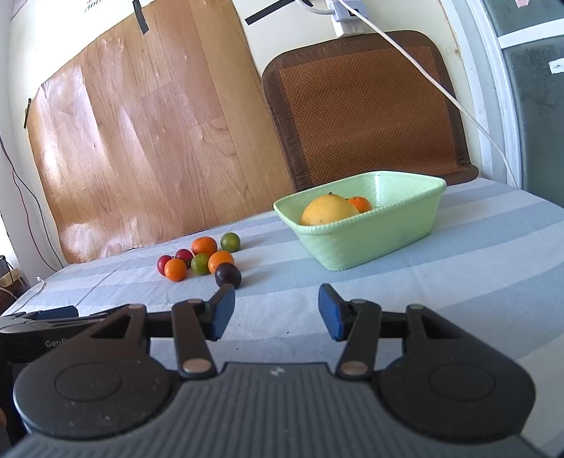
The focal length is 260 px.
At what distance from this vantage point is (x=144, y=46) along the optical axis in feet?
1.439

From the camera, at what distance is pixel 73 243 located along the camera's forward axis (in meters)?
0.637

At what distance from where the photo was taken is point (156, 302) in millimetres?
283

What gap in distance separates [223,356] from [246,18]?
57.7 centimetres

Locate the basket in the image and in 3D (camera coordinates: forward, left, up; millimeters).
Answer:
[371,240], at (231, -81, -11)

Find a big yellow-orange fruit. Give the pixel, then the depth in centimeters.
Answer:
[329,210], 24.9 centimeters

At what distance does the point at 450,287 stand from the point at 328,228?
0.363 feet

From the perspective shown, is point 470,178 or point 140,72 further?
point 140,72

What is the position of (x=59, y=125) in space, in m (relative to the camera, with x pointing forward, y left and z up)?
(0.509, 0.628, 0.294)

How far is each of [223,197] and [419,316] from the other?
1.700 ft

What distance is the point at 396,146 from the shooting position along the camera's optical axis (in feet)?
1.537

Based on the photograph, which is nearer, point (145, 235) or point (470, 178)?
point (470, 178)

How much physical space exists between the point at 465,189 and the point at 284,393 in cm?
43.3

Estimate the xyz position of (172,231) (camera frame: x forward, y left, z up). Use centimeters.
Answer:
(59.4, 26.0, -0.7)

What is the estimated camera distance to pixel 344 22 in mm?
369

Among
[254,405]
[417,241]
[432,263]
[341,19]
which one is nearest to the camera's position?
[254,405]

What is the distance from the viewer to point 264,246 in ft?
1.198

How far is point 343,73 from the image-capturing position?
1.377 ft

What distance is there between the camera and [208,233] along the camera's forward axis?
0.539 metres
